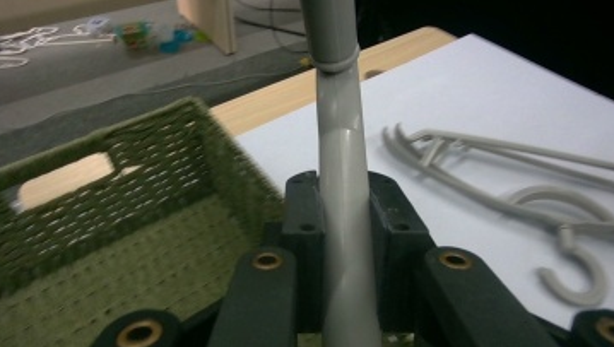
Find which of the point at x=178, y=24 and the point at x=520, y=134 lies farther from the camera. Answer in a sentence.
Comparing the point at x=520, y=134 and the point at x=178, y=24, the more distant object is the point at x=178, y=24.
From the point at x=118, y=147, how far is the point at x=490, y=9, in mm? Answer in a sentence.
Between the point at x=118, y=147 and the point at x=490, y=9, the distance is 1189 mm.
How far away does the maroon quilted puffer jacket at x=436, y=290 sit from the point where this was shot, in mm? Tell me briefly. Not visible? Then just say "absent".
absent
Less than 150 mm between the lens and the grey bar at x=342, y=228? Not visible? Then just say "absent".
Yes
